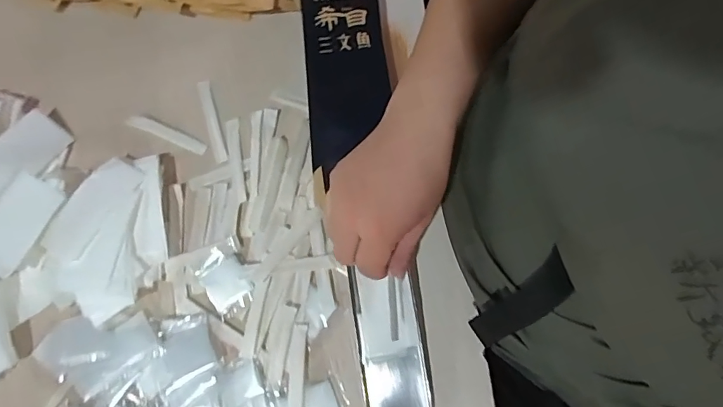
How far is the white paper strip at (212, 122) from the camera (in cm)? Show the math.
Edge pixels: (202, 81), (222, 162)
Real size ≈ 8.4 cm
Size in the image = √((222 - 202)² + (162 - 81)²) = 83 px
Focal length ≈ 460 px
Distance = focal length · real size / size in the image = 460 · 8.4 / 83 = 46.6 cm
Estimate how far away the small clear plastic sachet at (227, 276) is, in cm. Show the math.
Edge pixels: (209, 250), (244, 306)
Real size ≈ 5.9 cm
Size in the image = √((244 - 209)² + (306 - 250)²) = 66 px
Distance = focal length · real size / size in the image = 460 · 5.9 / 66 = 41.1 cm
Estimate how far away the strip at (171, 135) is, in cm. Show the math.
Edge pixels: (129, 117), (206, 150)
Real size ≈ 8.3 cm
Size in the image = √((206 - 129)² + (150 - 117)²) = 84 px
Distance = focal length · real size / size in the image = 460 · 8.3 / 84 = 45.5 cm
